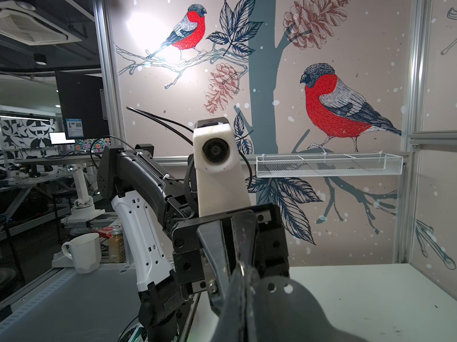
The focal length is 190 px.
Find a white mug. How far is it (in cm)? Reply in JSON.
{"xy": [85, 254], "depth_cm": 66.6}
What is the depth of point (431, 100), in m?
0.609
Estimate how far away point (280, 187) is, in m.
0.724
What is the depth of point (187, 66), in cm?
67.6
